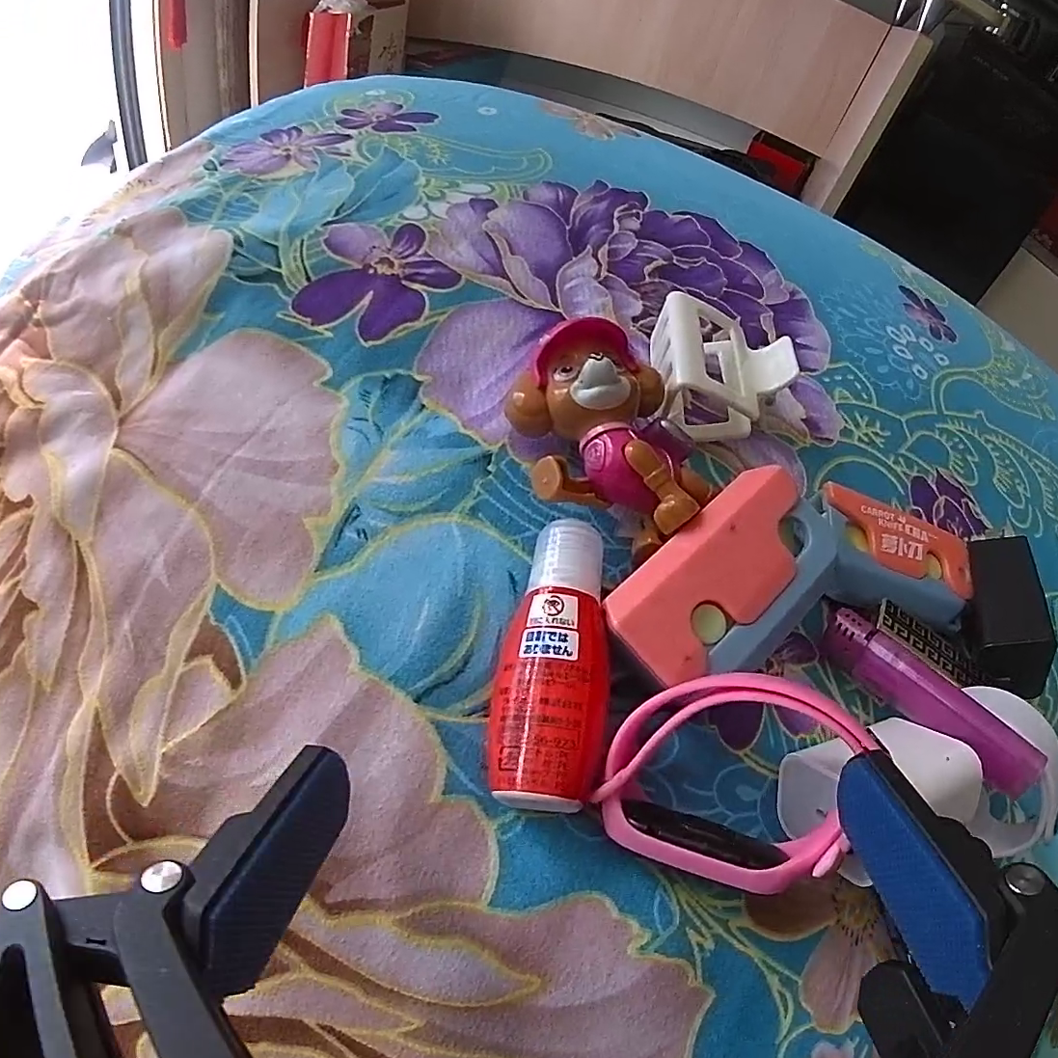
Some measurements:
Let me know whether the red bottle at x=550, y=679 exceeds 0.01 metres in width. (Y/N)

Y

Which is more close to camera, the black box at x=1011, y=636 or the pink wristband at x=818, y=853?

the pink wristband

From the camera, how far is the red bottle at x=550, y=679? [metres]

~0.135 metres

The purple tube at x=866, y=653 — depth? [metres]

~0.160 metres

